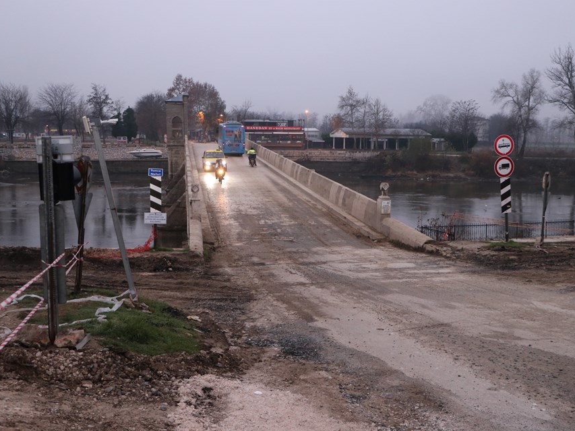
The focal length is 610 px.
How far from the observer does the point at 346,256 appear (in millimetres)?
16120

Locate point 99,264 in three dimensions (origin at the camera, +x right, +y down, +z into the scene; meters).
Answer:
(-4.03, 1.05, 13.07)

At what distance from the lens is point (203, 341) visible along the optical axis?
7.66m

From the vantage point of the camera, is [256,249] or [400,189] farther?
[400,189]

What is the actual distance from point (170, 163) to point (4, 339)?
52.7 m

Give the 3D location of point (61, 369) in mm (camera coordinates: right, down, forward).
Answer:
(-2099, 1428, 5651)

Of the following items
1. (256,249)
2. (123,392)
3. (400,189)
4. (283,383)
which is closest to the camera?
(123,392)

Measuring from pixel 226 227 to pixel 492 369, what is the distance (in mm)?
14543

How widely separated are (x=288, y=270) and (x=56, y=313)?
806cm

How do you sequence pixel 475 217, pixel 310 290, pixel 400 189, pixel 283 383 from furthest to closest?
1. pixel 400 189
2. pixel 475 217
3. pixel 310 290
4. pixel 283 383

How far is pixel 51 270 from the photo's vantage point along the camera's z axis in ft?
20.4

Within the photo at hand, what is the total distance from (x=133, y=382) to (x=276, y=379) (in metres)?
1.61

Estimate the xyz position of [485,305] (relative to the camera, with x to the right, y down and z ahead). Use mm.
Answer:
(3323, 1514, 10158)

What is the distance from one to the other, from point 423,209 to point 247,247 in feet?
119

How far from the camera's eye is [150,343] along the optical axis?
6842mm

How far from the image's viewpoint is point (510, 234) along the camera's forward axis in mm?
38306

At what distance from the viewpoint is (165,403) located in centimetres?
546

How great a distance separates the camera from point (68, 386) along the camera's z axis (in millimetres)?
5422

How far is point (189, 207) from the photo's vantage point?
23.1m

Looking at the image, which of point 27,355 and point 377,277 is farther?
point 377,277

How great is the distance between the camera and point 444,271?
13491 millimetres

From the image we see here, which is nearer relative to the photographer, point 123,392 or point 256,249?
point 123,392

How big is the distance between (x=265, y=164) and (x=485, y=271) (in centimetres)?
3369
